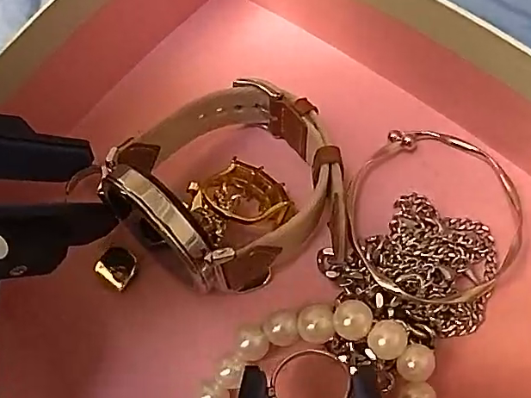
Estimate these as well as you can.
Question: Which direction, right or left, would you tug the watch to get it farther from the middle of the image?
(A) right
(B) left
Answer: B

Question: Someone sees this photo reflected in a mirror. Which half, right or left, should they look at to find the watch?
(A) right
(B) left
Answer: A

